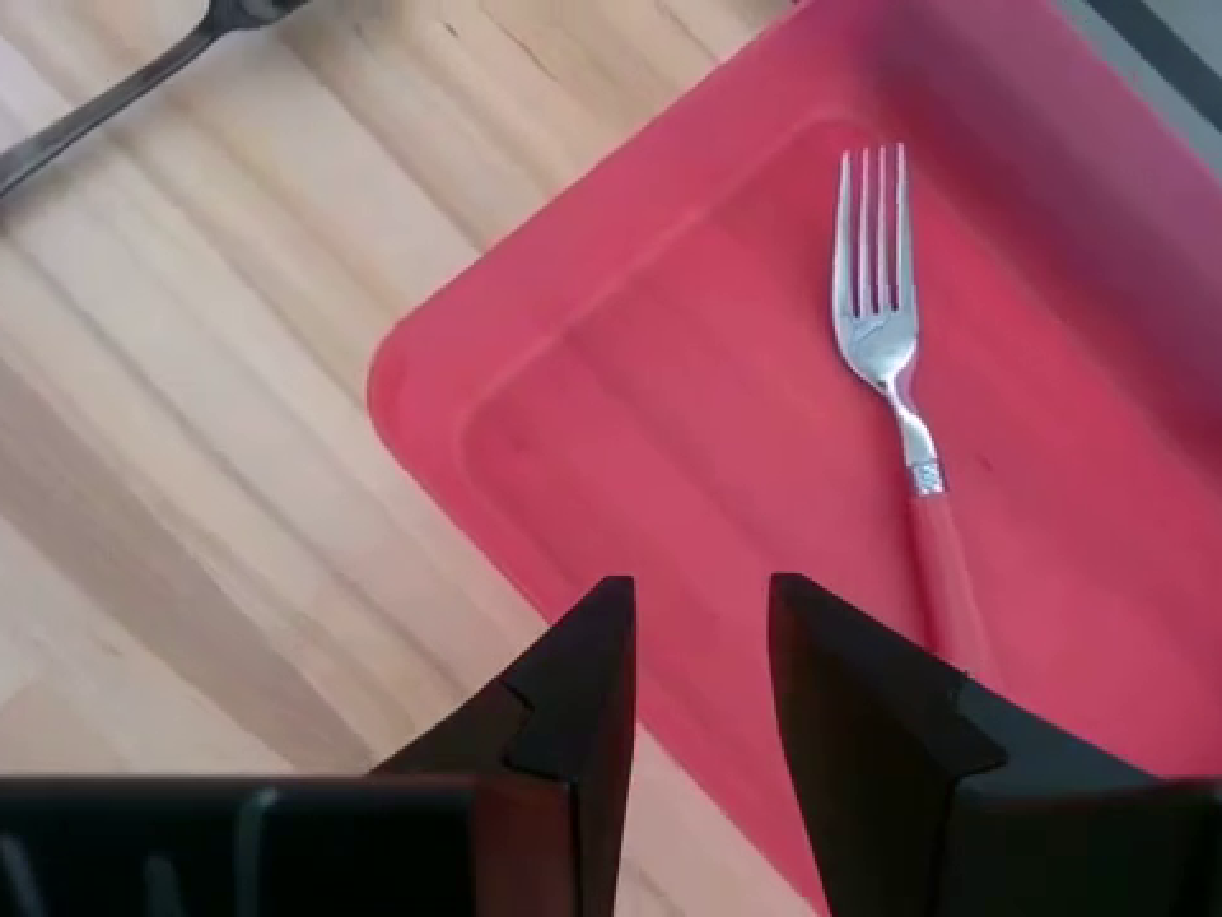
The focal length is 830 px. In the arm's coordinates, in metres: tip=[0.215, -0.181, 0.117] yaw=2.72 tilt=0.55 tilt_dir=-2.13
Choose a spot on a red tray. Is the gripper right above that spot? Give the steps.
Red tray: pixel (1195, 444)
Where the gripper would land: (632, 613)
Offset right in the picture ≈ 0.171 m
Offset up in the picture ≈ 0.051 m
Picture right, in the arm's axes = (cos(yaw), sin(yaw)) = (cos(2.72), sin(2.72)) = (-0.912, 0.409)
Picture up, in the arm's axes = (-sin(yaw), cos(yaw)) = (-0.409, -0.912)
Move = offset right × picture right + offset up × picture up = 0.171 × (-0.912, 0.409) + 0.051 × (-0.409, -0.912) = (-0.177, 0.023) m
Target = tip + move = (0.215, -0.181) + (-0.177, 0.023) = (0.038, -0.158) m
Distance to move = √((-0.177)² + 0.023²) = 0.178 m
Lined up (within 0.02 m)? 0.178 ≥ 0.02, so no
